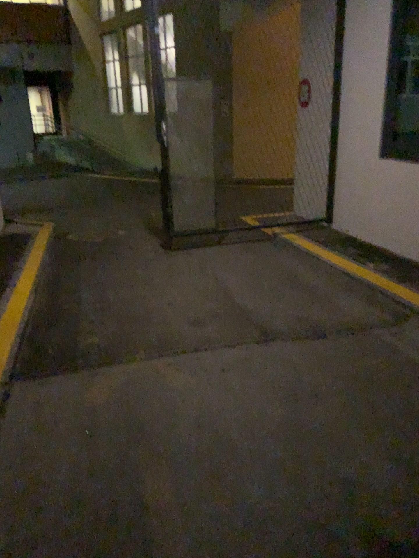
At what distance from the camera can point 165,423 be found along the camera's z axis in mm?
2414

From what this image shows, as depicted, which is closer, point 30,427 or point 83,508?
point 83,508

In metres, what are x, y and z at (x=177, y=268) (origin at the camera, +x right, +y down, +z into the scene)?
(-0.34, -0.05, 4.95)

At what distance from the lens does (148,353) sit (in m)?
3.23

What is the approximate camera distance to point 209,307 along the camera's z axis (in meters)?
3.95

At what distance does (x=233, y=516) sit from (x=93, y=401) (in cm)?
117

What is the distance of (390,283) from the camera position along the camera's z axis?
4.18 meters

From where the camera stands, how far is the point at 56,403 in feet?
8.71

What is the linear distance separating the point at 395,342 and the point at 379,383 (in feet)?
2.12

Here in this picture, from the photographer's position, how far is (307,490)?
1917mm

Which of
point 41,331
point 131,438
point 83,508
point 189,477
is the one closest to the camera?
point 83,508

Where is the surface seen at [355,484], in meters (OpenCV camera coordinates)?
(0.62, 0.89, 1.94)

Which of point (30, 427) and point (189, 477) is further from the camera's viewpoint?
point (30, 427)

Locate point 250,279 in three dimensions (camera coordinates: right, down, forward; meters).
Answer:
(0.42, 0.06, 4.56)

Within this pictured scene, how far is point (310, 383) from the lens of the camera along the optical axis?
2.73m

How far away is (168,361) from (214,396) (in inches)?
21.8

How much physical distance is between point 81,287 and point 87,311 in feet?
1.95

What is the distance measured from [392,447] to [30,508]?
5.32 ft

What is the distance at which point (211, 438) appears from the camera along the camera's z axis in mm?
2281

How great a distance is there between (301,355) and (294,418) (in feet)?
2.43

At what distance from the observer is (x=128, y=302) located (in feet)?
13.5

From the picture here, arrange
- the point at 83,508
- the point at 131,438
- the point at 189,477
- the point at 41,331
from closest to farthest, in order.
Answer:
the point at 83,508 < the point at 189,477 < the point at 131,438 < the point at 41,331
